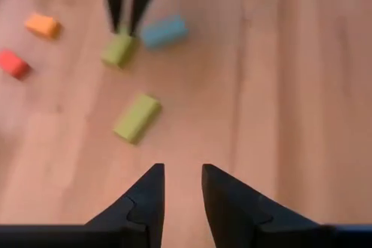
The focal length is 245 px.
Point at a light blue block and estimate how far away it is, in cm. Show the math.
Position in the image: (164, 31)
Edge pixels: (142, 41), (185, 24)
Size in pixels = √((185 - 142)² + (41 - 24)²) = 46 px
True size ≈ 6.5 cm
Distance from the camera = focal length × true size / size in pixels = 245 × 6.5 / 46 = 34.6 cm
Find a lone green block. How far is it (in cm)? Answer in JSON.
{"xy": [136, 116], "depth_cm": 30.3}
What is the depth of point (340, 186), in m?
0.238
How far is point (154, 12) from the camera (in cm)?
37.7
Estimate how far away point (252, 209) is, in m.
0.065
